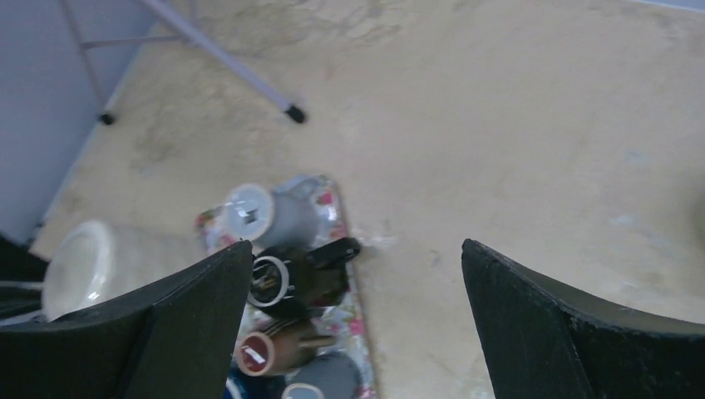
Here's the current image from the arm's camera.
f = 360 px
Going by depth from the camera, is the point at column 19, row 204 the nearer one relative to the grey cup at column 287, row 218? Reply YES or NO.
NO
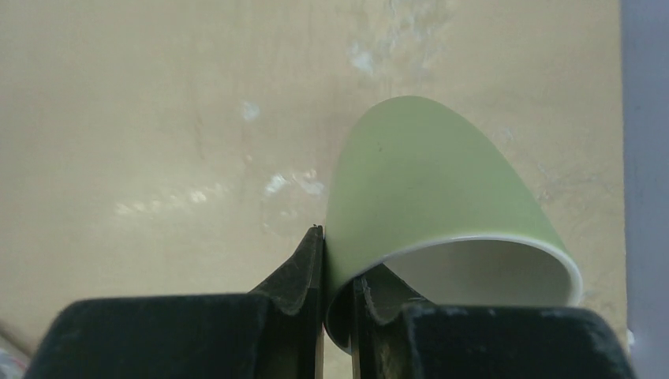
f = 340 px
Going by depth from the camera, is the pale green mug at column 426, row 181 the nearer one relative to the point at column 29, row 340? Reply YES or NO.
YES
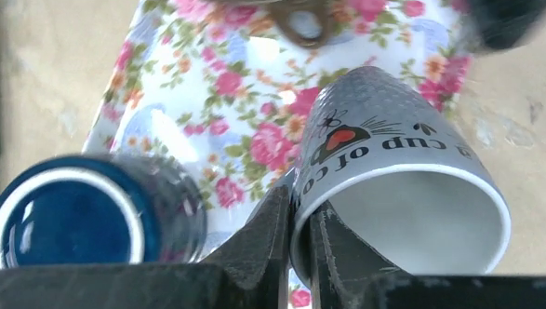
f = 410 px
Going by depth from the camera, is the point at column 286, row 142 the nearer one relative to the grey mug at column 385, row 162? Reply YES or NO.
NO
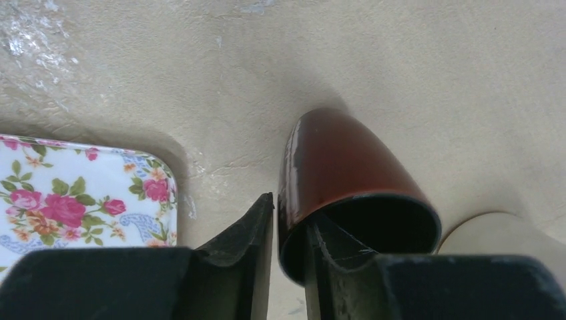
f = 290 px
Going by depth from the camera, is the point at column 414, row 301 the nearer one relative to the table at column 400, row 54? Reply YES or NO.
YES
